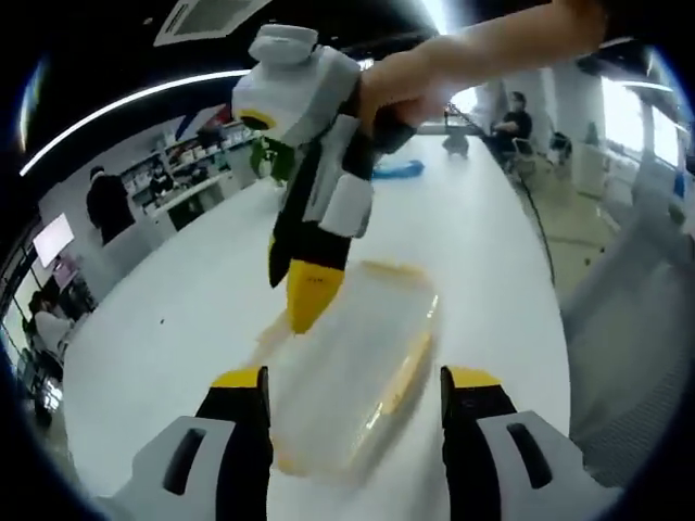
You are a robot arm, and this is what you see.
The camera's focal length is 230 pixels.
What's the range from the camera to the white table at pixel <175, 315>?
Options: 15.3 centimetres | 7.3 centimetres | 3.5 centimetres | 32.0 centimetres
32.0 centimetres
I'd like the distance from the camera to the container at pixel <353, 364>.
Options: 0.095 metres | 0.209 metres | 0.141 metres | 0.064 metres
0.209 metres
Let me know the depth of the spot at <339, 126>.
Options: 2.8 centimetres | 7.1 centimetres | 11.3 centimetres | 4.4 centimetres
11.3 centimetres
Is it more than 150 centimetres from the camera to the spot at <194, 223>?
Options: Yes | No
No
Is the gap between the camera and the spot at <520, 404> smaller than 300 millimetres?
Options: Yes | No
Yes
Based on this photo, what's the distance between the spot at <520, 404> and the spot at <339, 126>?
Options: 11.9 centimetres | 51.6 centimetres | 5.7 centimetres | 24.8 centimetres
24.8 centimetres
